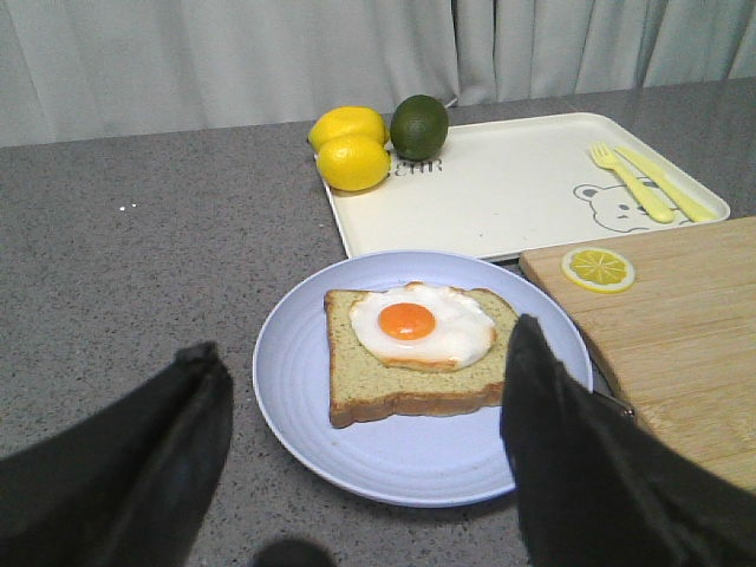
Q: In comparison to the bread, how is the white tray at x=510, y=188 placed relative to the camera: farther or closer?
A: Farther
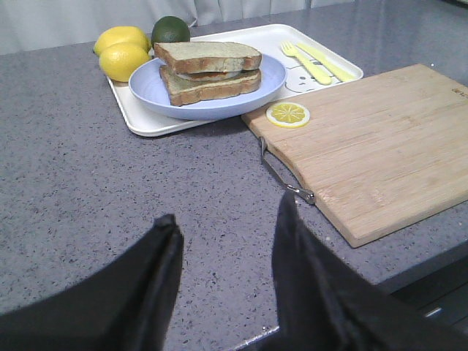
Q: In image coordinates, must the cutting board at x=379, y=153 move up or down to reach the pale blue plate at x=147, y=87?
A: Up
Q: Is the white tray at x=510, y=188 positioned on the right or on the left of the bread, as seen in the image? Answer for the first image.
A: Right
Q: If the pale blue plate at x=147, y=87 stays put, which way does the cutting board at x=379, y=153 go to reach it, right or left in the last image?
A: Left
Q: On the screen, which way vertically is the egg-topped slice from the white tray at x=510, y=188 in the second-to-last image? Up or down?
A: Down
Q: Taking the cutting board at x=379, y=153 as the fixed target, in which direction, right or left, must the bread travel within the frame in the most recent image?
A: Right
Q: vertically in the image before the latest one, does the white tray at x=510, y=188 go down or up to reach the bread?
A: Down
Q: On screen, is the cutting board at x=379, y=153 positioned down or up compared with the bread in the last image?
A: Down
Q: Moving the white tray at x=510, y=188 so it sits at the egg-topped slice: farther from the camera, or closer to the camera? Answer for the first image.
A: Closer
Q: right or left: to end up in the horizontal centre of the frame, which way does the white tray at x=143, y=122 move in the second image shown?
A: Right
